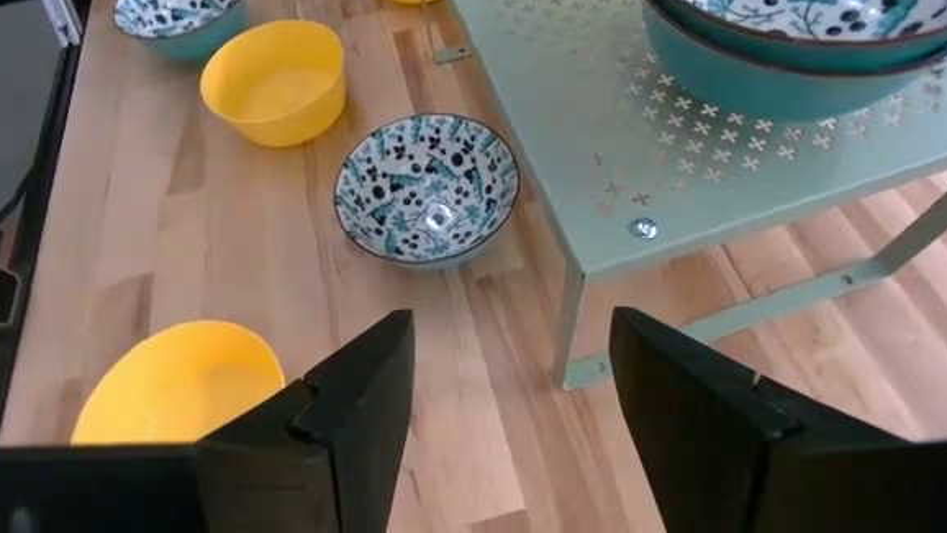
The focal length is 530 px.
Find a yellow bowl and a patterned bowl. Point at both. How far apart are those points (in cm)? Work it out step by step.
Yellow bowl: pixel (274, 79), depth: about 48.1 cm
Patterned bowl: pixel (828, 7), depth: about 21.6 cm
Difference across the image: about 32.7 cm
Depth difference = 48.1 - 21.6 = 26.5 cm
Distance = sqrt(difference across the image^2 + depth difference^2) = sqrt(32.7^2 + 26.5^2) = 42.1 cm
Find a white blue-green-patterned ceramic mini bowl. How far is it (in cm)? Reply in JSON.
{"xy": [181, 10], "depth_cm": 53.2}
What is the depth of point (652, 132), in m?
0.23
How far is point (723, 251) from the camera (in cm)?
36.0
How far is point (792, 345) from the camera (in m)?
0.32
